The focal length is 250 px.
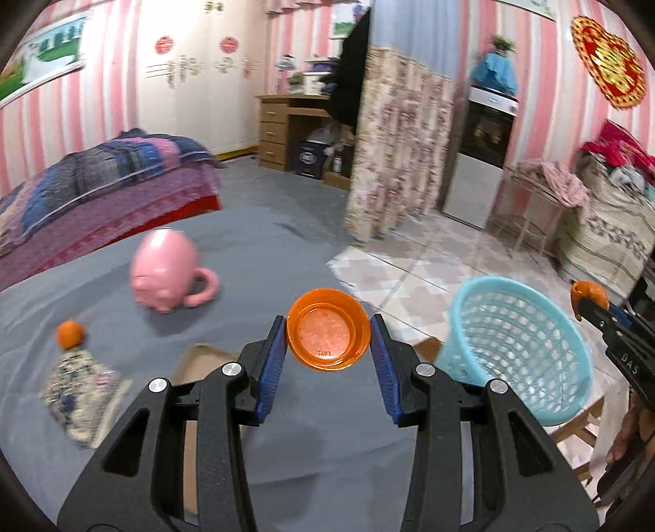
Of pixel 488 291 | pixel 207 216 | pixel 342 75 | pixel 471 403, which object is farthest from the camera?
pixel 342 75

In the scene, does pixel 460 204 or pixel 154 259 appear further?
pixel 460 204

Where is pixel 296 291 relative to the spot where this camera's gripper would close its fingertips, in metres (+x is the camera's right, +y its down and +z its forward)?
(-0.036, 0.001, 0.162)

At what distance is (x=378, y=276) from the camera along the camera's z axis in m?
1.120

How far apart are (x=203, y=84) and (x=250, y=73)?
0.631m

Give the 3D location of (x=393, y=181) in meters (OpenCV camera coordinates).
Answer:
(0.318, -0.381, 1.159)

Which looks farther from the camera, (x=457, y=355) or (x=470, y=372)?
(x=457, y=355)

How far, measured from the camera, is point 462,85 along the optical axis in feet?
4.699

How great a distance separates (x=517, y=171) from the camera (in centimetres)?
119.9

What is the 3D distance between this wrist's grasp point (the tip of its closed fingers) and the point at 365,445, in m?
0.117

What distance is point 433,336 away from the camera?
849 millimetres

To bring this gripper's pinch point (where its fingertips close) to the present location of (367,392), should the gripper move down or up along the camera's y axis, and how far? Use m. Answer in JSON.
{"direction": "down", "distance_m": 0.081}

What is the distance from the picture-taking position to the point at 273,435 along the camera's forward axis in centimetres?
15.9

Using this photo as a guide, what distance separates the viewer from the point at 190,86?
1.805m

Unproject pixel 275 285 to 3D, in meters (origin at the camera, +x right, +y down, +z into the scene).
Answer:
(-0.062, 0.030, 0.296)

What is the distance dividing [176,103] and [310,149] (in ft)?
4.803

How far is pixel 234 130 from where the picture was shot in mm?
2490

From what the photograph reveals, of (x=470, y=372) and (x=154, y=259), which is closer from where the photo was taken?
(x=470, y=372)

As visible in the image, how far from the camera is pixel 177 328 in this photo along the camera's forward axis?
22.7 centimetres

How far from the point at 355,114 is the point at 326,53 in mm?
1271

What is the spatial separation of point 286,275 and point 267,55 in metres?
3.231

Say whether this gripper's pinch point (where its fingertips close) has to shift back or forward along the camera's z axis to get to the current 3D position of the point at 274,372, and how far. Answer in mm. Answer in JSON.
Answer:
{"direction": "back", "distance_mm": 47}

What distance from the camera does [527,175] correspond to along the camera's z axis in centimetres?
113.2

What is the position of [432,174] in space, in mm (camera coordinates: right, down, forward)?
(653, -531, 1419)

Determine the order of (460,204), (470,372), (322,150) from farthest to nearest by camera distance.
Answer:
(322,150), (460,204), (470,372)

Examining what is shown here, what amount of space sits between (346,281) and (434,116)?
1.046 m

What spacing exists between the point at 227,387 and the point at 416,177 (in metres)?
1.483
